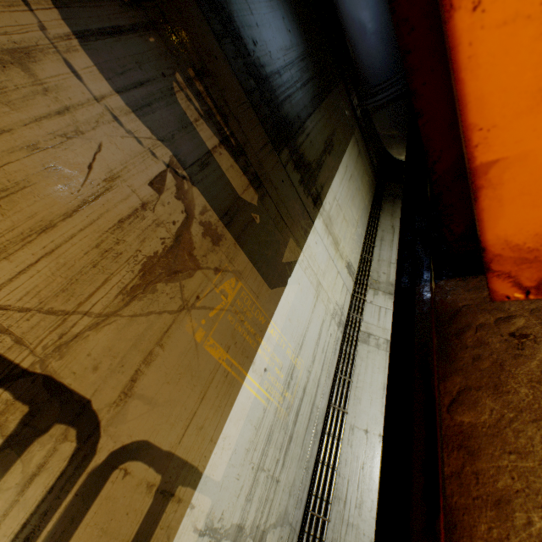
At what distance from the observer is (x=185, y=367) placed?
2.62 m

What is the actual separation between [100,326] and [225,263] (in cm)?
149

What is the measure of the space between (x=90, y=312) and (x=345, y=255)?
539 cm

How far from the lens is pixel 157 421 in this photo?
7.61 ft

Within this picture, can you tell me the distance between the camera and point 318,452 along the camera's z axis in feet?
13.8

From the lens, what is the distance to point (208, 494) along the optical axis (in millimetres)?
2604

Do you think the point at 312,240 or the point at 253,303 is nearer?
the point at 253,303

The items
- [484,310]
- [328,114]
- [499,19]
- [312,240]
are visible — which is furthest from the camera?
[328,114]

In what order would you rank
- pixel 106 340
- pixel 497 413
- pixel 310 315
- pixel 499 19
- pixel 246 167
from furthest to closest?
1. pixel 310 315
2. pixel 246 167
3. pixel 106 340
4. pixel 497 413
5. pixel 499 19

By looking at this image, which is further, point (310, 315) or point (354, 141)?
point (354, 141)

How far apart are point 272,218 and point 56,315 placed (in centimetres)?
298

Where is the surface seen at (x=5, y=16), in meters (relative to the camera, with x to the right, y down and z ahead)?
(-1.87, -1.80, 1.91)

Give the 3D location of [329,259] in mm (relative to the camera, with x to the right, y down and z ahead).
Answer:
(1207, -238, 5637)

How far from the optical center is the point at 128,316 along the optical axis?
7.43 feet

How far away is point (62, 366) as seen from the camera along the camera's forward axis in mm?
1866

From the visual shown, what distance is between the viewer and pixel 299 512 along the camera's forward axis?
3633mm

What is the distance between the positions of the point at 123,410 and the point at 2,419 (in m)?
0.71

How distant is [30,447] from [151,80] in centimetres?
327

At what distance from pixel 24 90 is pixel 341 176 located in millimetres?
6372

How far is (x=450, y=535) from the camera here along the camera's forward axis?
655mm

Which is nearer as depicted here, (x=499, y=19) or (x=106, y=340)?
(x=499, y=19)

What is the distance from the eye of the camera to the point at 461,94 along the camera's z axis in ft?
1.16

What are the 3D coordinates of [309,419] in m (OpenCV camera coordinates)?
(0.59, 2.28, 4.16)
